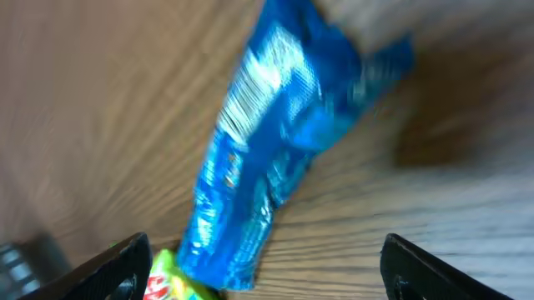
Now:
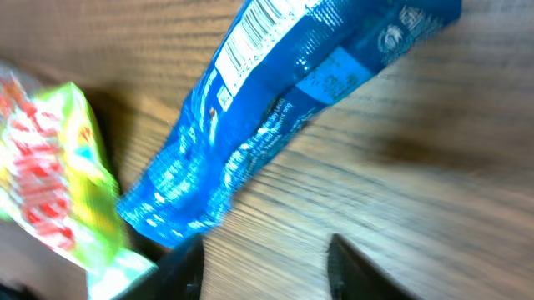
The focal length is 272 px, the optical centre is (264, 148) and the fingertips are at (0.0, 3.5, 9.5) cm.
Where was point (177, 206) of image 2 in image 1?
out of view
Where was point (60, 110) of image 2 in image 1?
[163, 271]
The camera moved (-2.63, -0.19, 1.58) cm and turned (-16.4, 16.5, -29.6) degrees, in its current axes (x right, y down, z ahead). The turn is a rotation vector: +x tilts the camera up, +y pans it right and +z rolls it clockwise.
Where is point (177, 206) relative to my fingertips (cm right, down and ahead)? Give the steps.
In image 1: out of view, so can't triangulate
Depth by eye ~ 13.8 cm
Right of the camera = (x - centre x) * depth / focal length = (177 - 264) * 13.8 / 272 = -4.4 cm
Down from the camera = (y - centre y) * depth / focal length = (206 - 148) * 13.8 / 272 = 2.9 cm
From the fingertips = (right, down, depth) - fingertips = (-4.4, 2.9, 13.8) - (0.0, 3.5, 9.5) = (-4.4, -0.6, 4.3) cm
If I closed now, would that point be between the fingertips? no
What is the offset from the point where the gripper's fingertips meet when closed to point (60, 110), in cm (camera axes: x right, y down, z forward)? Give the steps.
In image 1: (163, 271)
Lens distortion: small
Without the rotation = (163, 271) rotated by (16.4, -16.5, 29.6) degrees = (36, 109)
Disparity in x = 36 - 60 = -24 px
Pixels from centre = 36 - 264 = -228 px
Depth = (focal length * move right - pixels from centre * move ahead) / disparity = (272 * (-2.63) - (-228) * 1.58) / (-24) = (-715.36 - (-360.24)) / (-24) = -355.12 / (-24) = 14.8 cm
Right of the camera ~ -11.3 cm
Down from the camera ~ -2.1 cm
From the fingertips = (right, down, depth) - fingertips = (-11.3, -2.1, 14.8) - (0.0, 3.5, 9.5) = (-11.3, -5.6, 5.3) cm
If I closed now, would that point be between the fingertips? no
